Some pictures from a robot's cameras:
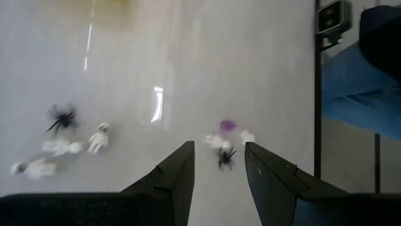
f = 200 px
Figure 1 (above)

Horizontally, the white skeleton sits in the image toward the left.
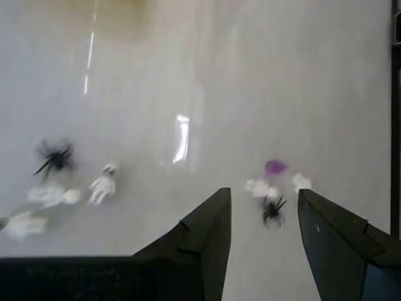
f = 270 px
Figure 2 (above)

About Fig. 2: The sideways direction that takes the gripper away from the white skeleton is right.
